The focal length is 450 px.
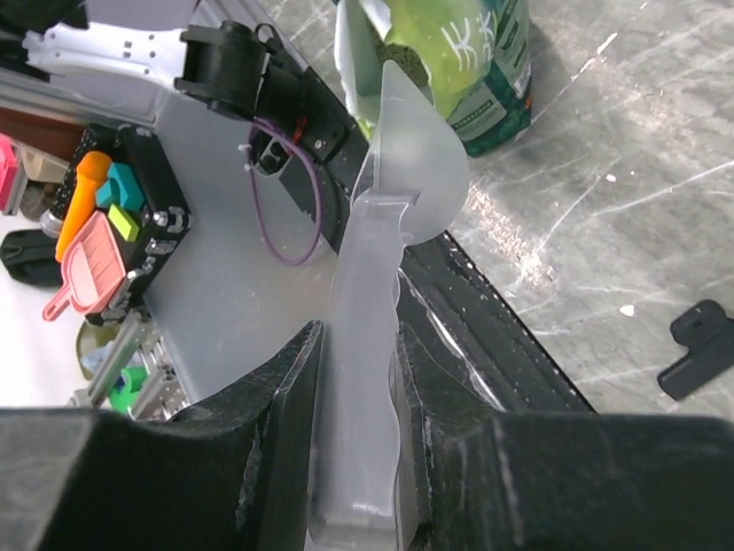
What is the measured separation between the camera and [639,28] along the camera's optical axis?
0.350 m

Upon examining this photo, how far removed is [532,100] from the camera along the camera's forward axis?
39.9cm

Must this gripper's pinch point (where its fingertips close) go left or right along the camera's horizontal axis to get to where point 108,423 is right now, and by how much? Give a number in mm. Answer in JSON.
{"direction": "left", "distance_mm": 16}

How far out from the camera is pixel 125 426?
0.038 m

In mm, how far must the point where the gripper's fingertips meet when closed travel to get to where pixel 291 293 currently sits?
436

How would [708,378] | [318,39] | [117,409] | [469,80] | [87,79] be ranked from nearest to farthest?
[469,80], [708,378], [318,39], [87,79], [117,409]

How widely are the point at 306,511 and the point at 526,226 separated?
0.346m

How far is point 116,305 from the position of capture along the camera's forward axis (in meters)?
0.748

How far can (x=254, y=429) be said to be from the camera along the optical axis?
6.5cm

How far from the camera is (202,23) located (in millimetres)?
695

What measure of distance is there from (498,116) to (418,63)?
13.8 cm

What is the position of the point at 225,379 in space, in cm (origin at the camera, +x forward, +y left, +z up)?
(65.7, 21.9, -15.5)

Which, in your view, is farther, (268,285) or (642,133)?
(268,285)

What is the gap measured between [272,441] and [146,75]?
0.502m

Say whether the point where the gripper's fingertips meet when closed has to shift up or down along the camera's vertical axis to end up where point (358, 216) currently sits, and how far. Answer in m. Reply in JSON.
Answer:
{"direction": "up", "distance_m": 0.040}

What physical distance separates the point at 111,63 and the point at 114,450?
55.1 cm

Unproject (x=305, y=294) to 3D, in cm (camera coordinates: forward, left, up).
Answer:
(55.9, 8.7, -2.7)

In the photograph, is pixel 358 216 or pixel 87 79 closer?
pixel 358 216

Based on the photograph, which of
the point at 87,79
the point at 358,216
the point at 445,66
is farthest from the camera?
the point at 87,79

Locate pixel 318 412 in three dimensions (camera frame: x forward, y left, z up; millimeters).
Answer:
(127, 16, -39)

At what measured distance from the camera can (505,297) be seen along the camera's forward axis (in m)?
0.414

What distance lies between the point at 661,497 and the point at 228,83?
19.56 inches

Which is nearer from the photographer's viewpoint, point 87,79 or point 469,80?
point 469,80

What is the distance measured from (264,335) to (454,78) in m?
0.432

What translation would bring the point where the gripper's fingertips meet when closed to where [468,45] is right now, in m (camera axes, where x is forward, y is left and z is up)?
(0.135, -0.064, 0.163)

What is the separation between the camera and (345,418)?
126mm

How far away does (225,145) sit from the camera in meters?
0.655
